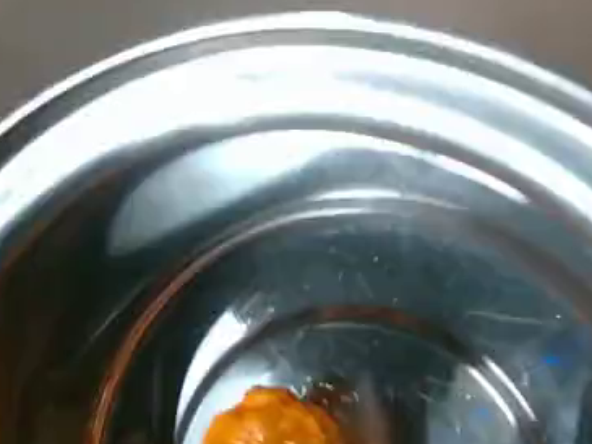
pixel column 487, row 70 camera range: 129mm.
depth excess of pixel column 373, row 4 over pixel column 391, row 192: 100mm.
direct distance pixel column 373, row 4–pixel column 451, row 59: 155mm.
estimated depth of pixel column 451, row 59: 131mm.
